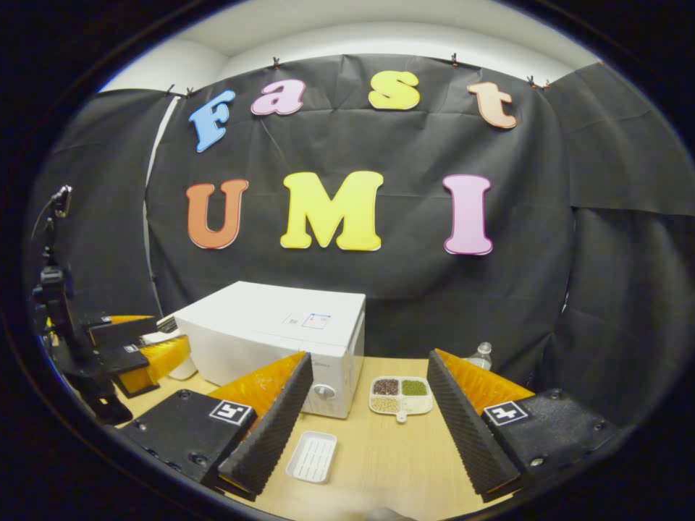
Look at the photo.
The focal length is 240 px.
Can you tell how far point x=255, y=391 is from the camera in millimetres? Number only.
91
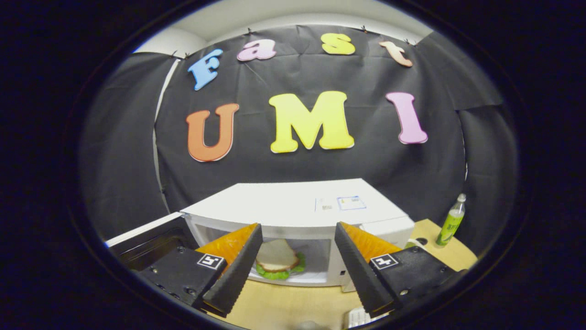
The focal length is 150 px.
Can you tell how far point x=204, y=139 is from the camera in millimetres? Number only.
637
